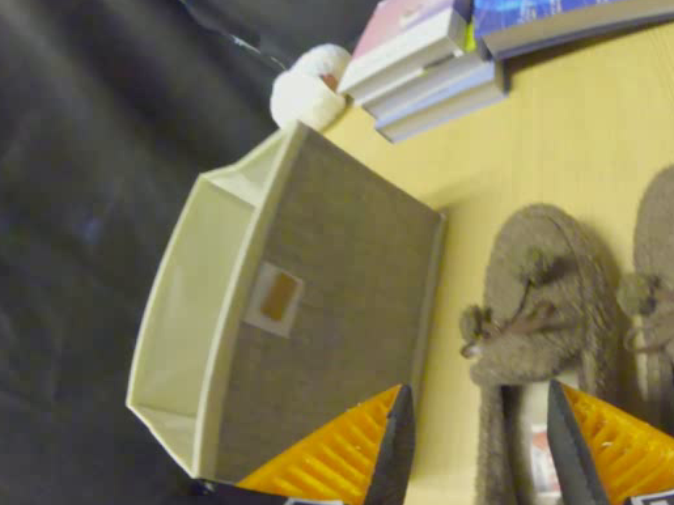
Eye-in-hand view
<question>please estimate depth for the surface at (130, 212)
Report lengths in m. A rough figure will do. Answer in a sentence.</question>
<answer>The estimated depth of the surface at (130, 212) from the camera is 0.82 m.</answer>
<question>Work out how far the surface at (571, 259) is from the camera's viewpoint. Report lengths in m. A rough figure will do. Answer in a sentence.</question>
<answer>The picture puts the surface at (571, 259) at a depth of 0.19 m.</answer>
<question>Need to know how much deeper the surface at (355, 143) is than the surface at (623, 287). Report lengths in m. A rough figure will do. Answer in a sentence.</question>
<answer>Taking the surface at (623, 287) as the reference, the surface at (355, 143) is farther away by 0.41 m.</answer>
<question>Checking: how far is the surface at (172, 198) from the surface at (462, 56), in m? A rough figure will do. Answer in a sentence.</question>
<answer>The vector from the surface at (172, 198) to the surface at (462, 56) has a length of 0.71 m.</answer>
